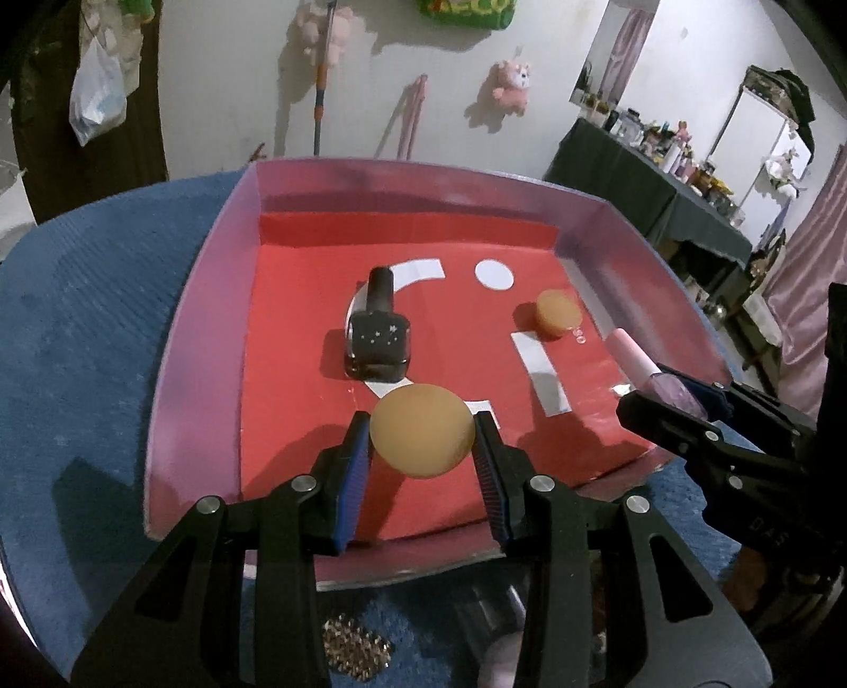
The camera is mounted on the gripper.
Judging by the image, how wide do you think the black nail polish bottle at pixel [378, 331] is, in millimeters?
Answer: 35 mm
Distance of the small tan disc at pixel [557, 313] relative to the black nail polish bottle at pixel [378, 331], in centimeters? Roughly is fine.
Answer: 13 cm
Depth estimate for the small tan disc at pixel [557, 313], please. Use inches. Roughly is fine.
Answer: 9 in
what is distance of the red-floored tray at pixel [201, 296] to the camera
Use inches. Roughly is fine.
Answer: 5 in
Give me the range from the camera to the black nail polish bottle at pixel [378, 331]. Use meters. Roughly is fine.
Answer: 0.17 m
